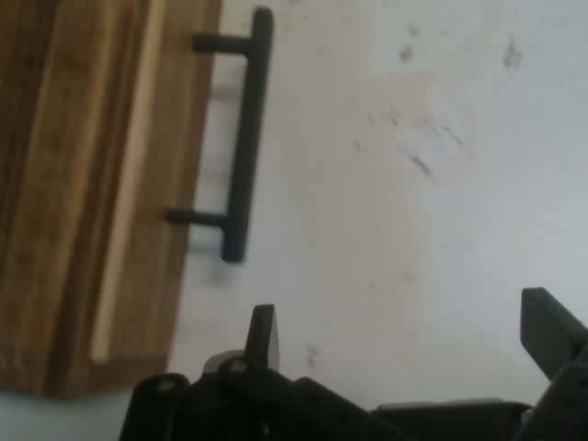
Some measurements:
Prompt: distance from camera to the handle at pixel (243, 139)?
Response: 390 millimetres.

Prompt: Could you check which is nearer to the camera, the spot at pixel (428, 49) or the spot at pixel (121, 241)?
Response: The spot at pixel (121, 241).

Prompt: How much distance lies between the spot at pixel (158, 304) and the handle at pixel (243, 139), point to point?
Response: 130 millimetres.

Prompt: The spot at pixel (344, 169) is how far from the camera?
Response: 432 millimetres.

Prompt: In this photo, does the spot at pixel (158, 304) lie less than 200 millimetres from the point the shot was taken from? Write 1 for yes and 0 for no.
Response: 0

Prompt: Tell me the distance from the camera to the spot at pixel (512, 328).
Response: 394 millimetres.

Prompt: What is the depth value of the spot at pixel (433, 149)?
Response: 427 millimetres.

